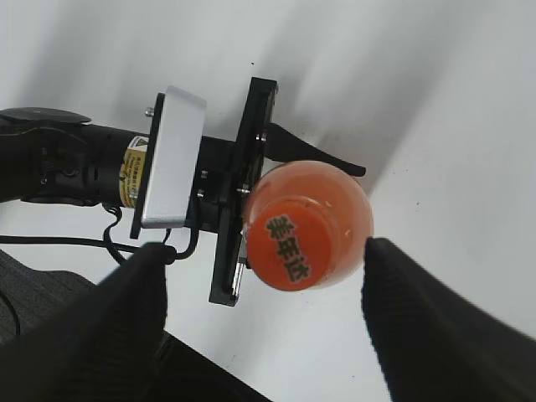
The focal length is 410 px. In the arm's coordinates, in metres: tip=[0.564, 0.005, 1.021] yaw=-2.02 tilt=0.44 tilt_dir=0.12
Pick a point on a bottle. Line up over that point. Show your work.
Bottle: at (307, 218)
Spot straight below the gripper: (274, 262)
Error right in the image: about 0.011 m
Error up in the image: about 0.014 m
Image right, in the arm's axes = (cos(yaw), sin(yaw)) = (cos(-2.02), sin(-2.02)) = (-0.434, -0.901)
Image up, in the arm's axes = (-sin(yaw), cos(yaw)) = (0.901, -0.434)
Move = error right * image right + error up * image up = 0.011 * (-0.434, -0.901) + 0.014 * (0.901, -0.434) = (0.008, -0.016) m
New position = tip + move = (0.564, 0.005) + (0.008, -0.016) = (0.572, -0.011) m
Length of the move = sqrt(0.008^2 + (-0.016)^2) = 0.018 m
Already lined up (within 0.02 m)? 0.018 < 0.02, so yes
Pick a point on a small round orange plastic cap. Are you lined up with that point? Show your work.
Small round orange plastic cap: at (289, 239)
Spot straight below the gripper: (274, 262)
Error right in the image: about 0.005 m
Error up in the image: about 0.008 m
Image right, in the arm's axes = (cos(yaw), sin(yaw)) = (cos(-2.02), sin(-2.02)) = (-0.434, -0.901)
Image up, in the arm's axes = (-sin(yaw), cos(yaw)) = (0.901, -0.434)
Move = error right * image right + error up * image up = 0.005 * (-0.434, -0.901) + 0.008 * (0.901, -0.434) = (0.005, -0.008) m
New position = tip + move = (0.564, 0.005) + (0.005, -0.008) = (0.569, -0.003) m
Length of the move = sqrt(0.005^2 + (-0.008)^2) = 0.009 m
Lined up (within 0.02 m)? 0.009 < 0.02, so yes
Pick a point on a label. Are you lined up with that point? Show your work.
Label: at (131, 171)
Spot straight below the gripper: (274, 262)
Error right in the image: about -0.123 m
Error up in the image: about 0.025 m
Image right, in the arm's axes = (cos(yaw), sin(yaw)) = (cos(-2.02), sin(-2.02)) = (-0.434, -0.901)
Image up, in the arm's axes = (-sin(yaw), cos(yaw)) = (0.901, -0.434)
Move = error right * image right + error up * image up = -0.123 * (-0.434, -0.901) + 0.025 * (0.901, -0.434) = (0.076, 0.100) m
New position = tip + move = (0.564, 0.005) + (0.076, 0.100) = (0.640, 0.105) m
Length of the move = sqrt(0.076^2 + 0.100^2) = 0.126 m
Lined up (within 0.02 m)? 0.126 >= 0.02, so no
